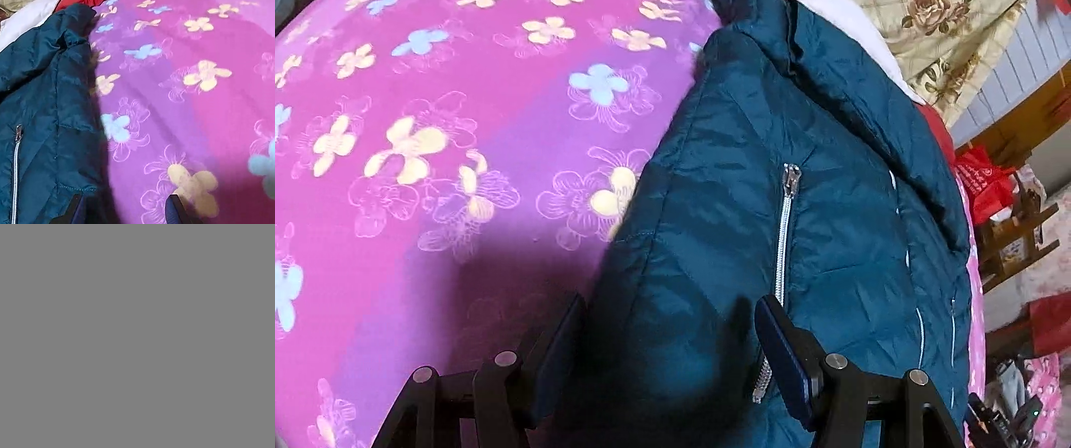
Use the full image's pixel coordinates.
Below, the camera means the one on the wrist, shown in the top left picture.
**Question:** For this image, determine the depth of the surface at (41,207).
a) 28.2 cm b) 13.2 cm c) 41.2 cm d) 19.3 cm
**Answer:** b) 13.2 cm

**Question:** Who is nearer to the camera, the surface at (122,102) or the surface at (233,165)?
a) the surface at (233,165) b) the surface at (122,102)
**Answer:** a) the surface at (233,165)

**Question:** For this photo, is the surface at (63,110) or the surface at (136,184) closer to the camera?
a) the surface at (63,110) b) the surface at (136,184)
**Answer:** b) the surface at (136,184)

**Question:** If you measured straight from the surface at (136,184) to the surface at (122,102) with a ruler, what would you get?
a) 1.9 cm b) 3.2 cm c) 9.1 cm d) 5.4 cm
**Answer:** c) 9.1 cm

**Question:** What's the distance from my viewpoint to the surface at (7,218)?
a) 8.3 cm b) 25.5 cm c) 4.7 cm d) 14.6 cm
**Answer:** d) 14.6 cm

